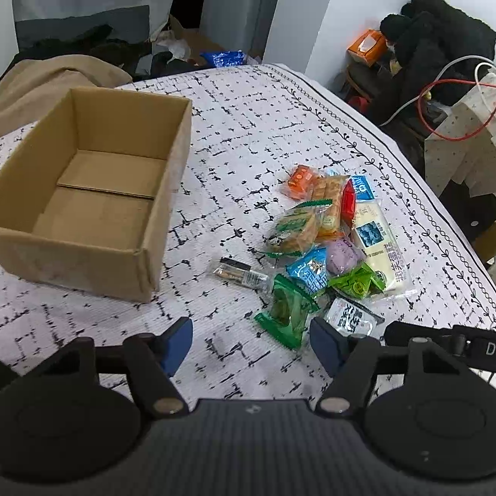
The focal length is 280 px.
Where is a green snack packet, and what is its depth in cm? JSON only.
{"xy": [292, 303], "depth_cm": 24.3}
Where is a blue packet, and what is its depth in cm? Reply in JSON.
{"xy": [308, 269], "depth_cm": 25.7}
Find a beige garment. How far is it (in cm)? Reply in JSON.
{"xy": [31, 102], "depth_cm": 40.3}
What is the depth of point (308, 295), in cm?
25.7
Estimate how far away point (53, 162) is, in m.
0.251
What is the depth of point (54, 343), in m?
0.200
